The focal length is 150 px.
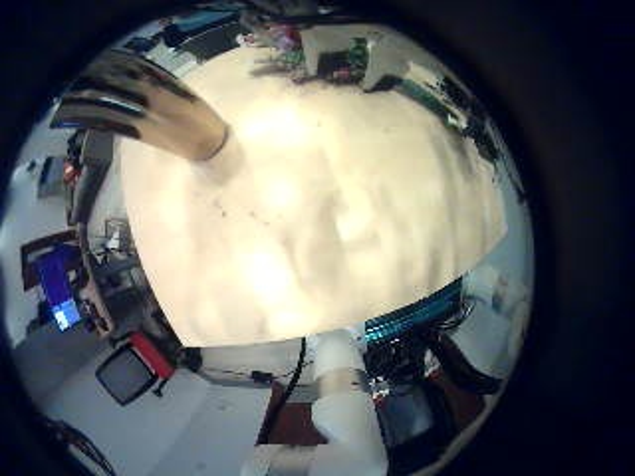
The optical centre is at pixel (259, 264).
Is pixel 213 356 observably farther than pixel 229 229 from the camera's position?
Yes

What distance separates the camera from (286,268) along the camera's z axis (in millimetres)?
251

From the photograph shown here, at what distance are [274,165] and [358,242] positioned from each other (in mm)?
183

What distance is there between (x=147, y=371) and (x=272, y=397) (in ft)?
3.942

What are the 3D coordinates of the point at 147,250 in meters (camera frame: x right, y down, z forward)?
(-0.299, -0.035, 0.329)

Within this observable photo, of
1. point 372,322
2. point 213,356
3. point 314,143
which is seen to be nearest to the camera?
point 314,143

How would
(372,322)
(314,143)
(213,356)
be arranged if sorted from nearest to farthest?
(314,143), (372,322), (213,356)

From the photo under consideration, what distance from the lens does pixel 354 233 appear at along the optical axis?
0.682 feet

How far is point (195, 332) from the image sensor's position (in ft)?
1.161

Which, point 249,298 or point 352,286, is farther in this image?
point 249,298

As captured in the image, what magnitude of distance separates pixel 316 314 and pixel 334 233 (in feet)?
0.488

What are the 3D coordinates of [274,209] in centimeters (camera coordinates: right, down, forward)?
(2.2, -8.9, 23.1)

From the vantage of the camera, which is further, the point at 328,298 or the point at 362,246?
the point at 328,298

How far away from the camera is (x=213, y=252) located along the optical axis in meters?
0.279

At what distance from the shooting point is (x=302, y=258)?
0.786ft

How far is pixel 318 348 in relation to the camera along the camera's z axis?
0.260 meters

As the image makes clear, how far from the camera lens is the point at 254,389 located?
1.270m

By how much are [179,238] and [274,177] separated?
0.229m

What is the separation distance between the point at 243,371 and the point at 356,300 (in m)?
1.550

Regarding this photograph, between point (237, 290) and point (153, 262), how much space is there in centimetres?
24.3

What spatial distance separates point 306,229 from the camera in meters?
0.226

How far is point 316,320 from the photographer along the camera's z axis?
0.853ft

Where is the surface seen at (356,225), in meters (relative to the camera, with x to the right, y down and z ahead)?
(0.149, -0.061, 0.204)
